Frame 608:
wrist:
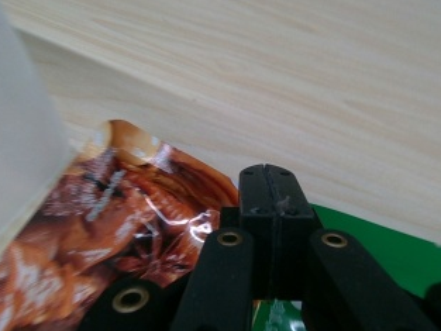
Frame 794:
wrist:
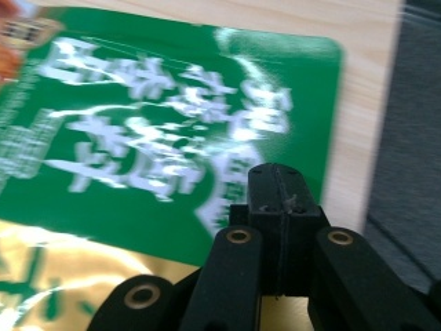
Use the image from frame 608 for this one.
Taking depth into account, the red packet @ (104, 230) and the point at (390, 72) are 18.9 cm apart.
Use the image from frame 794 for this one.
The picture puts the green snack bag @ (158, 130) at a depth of 12.6 cm.
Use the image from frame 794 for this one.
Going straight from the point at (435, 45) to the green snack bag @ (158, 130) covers 116.1 cm.
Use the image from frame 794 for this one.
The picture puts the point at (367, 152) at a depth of 12.7 cm.
